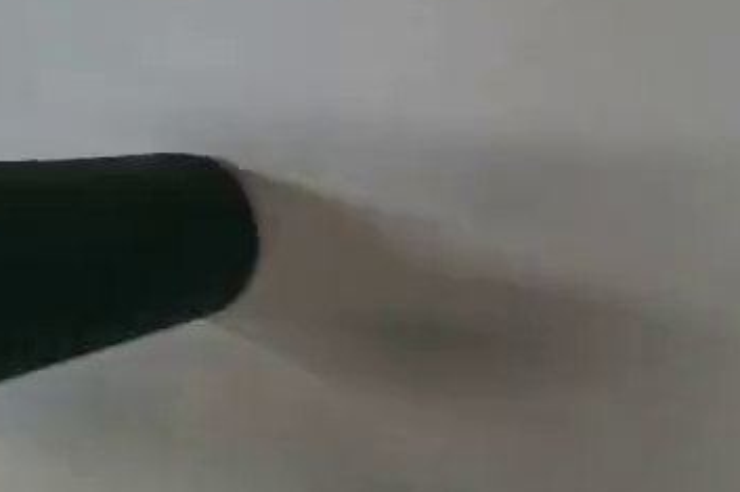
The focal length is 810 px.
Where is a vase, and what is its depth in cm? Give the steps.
Pixel: (49, 269)
Edges: (19, 162), (60, 363)
Span in pixels = sqrt((60 - 19)**2 + (363 - 162)**2) = 205 px
Actual span ~ 9.1 cm
Depth = focal length * actual span / span in pixels = 810 * 9.1 / 205 = 36.0 cm
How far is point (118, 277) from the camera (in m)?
0.367
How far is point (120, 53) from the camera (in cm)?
49.3
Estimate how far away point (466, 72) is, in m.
0.405
